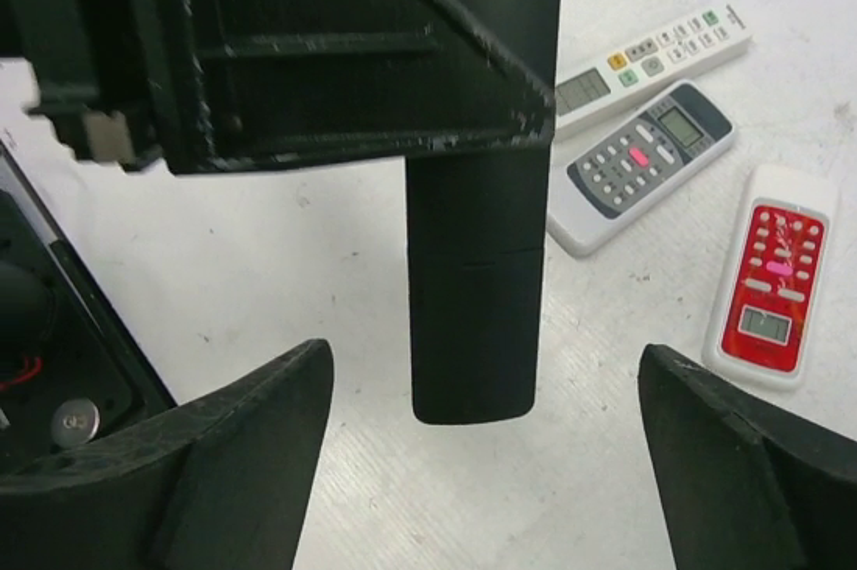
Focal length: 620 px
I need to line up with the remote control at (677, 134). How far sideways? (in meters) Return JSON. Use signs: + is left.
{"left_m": -0.116}
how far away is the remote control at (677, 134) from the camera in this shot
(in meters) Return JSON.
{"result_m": 0.381}
